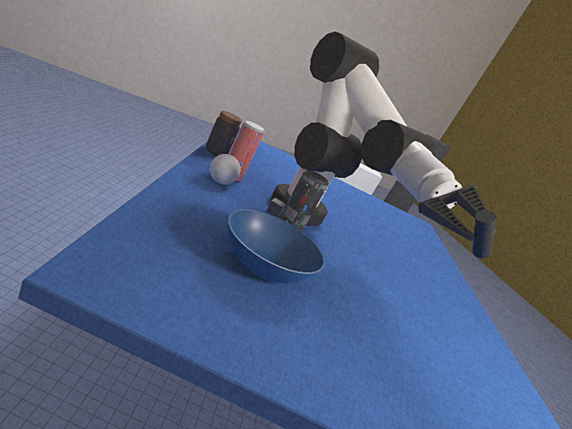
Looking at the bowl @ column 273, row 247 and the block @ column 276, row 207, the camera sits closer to the bowl.
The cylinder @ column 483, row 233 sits 647 millimetres from the camera.
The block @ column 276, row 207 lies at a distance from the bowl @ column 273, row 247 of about 172 millimetres.
